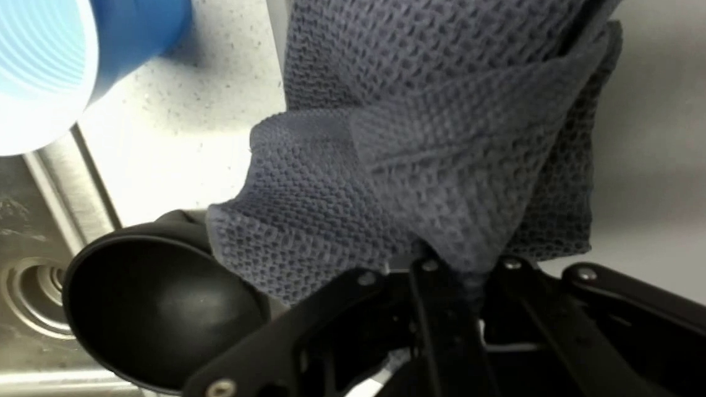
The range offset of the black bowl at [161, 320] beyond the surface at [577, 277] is 202 millimeters.
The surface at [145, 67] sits 263 millimeters from the camera.
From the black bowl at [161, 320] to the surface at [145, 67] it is 170 millimeters.
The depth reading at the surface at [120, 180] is 299 millimeters.
